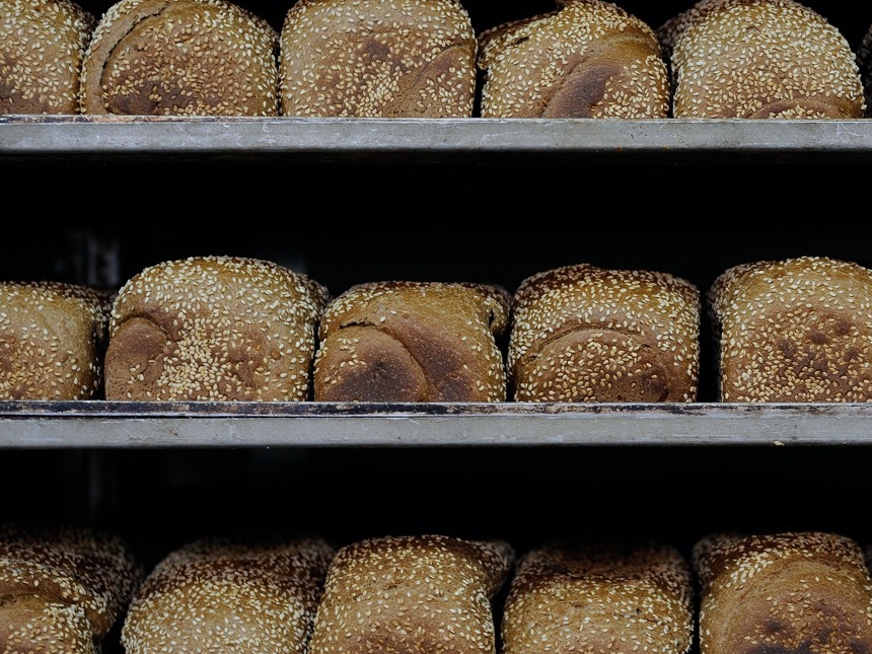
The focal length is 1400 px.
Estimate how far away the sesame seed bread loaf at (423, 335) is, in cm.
84.4
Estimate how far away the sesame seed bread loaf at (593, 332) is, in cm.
85.0
